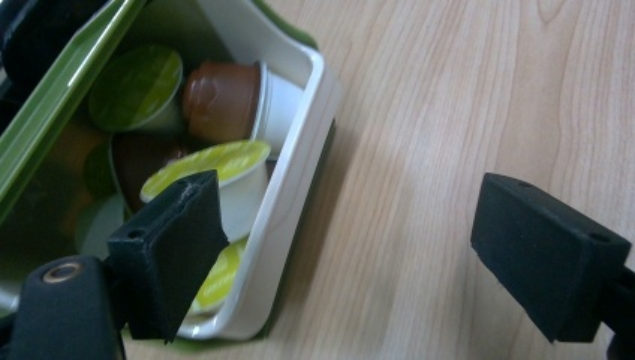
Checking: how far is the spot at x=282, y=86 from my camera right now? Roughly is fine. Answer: 16 cm
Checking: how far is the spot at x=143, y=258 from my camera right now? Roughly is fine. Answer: 6 cm
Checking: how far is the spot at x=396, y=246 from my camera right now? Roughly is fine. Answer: 16 cm
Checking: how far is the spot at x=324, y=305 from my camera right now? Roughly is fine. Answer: 17 cm
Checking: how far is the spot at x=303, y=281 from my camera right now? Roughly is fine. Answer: 18 cm
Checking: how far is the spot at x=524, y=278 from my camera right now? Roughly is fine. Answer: 8 cm
